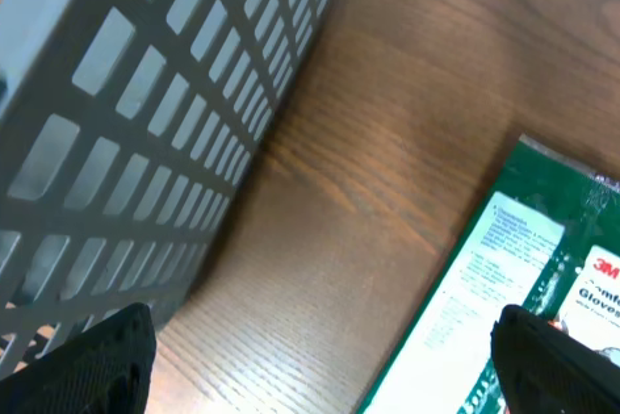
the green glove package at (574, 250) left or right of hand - right
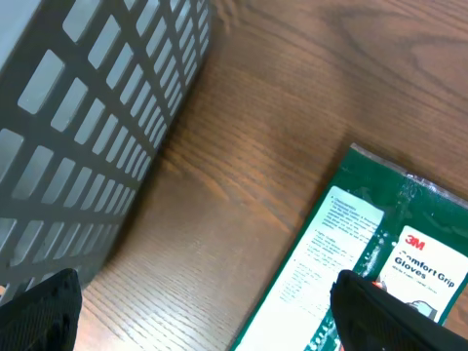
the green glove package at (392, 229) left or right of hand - right
